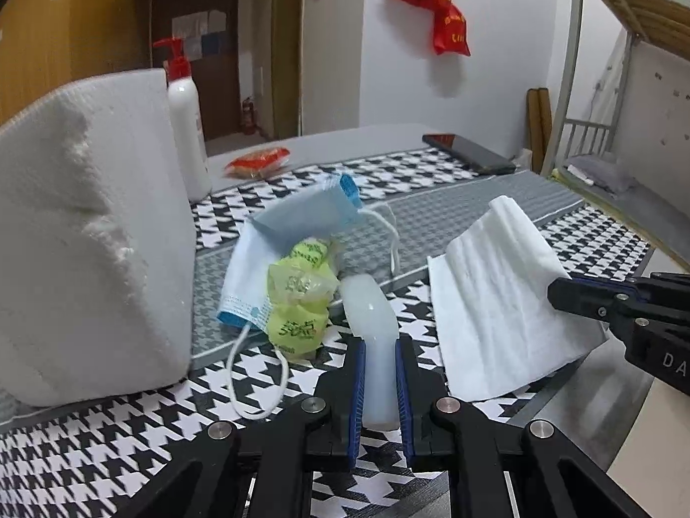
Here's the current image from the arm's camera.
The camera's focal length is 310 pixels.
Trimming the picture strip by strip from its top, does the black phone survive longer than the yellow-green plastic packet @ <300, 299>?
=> No
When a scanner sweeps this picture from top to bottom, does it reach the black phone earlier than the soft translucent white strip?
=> Yes
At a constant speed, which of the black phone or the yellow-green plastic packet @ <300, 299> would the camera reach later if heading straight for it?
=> The black phone
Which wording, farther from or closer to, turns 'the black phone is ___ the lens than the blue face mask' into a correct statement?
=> Farther from
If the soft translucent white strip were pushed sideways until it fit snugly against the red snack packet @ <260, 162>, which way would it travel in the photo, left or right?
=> Left
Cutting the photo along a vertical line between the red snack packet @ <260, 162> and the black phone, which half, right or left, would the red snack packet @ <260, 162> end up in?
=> Left
